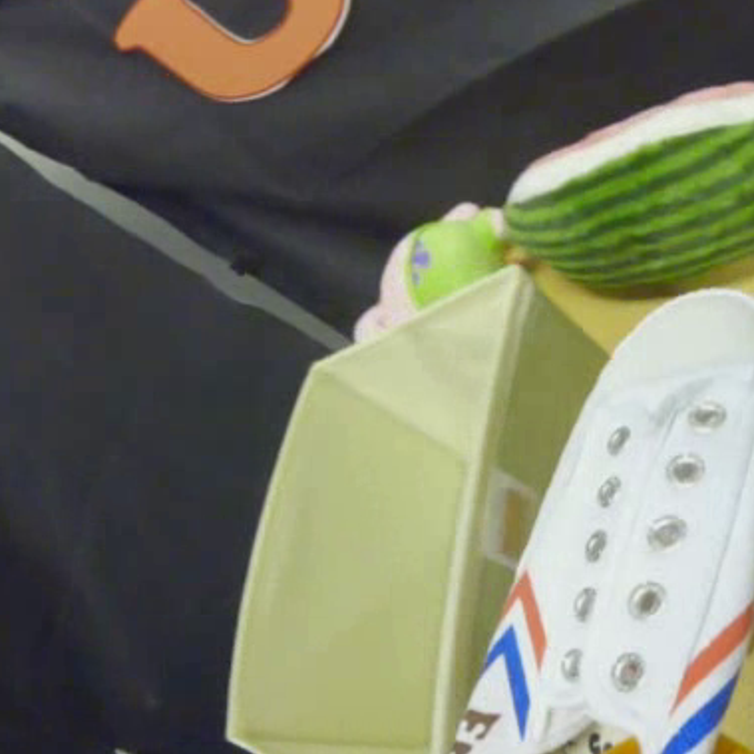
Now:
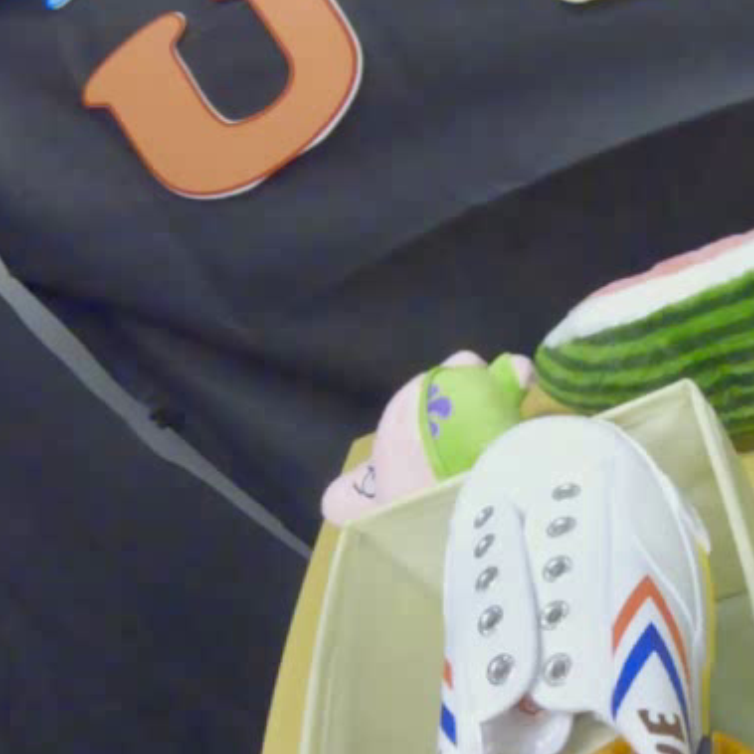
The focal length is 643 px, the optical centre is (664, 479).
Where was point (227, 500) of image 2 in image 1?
[301, 331]
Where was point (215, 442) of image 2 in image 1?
[286, 289]
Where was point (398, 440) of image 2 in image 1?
[393, 285]
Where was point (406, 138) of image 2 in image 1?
[403, 32]
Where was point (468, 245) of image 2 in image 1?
[474, 113]
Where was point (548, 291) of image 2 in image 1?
[552, 147]
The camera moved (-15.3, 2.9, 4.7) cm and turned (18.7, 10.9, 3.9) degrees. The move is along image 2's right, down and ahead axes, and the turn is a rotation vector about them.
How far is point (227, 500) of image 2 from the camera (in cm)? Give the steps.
Match in image 1: (301, 331)
Lens distortion: too large to triangulate
Depth ≈ 79.4 cm
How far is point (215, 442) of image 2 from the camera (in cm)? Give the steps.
Match in image 1: (286, 289)
Lens distortion: too large to triangulate
Depth ≈ 76.9 cm
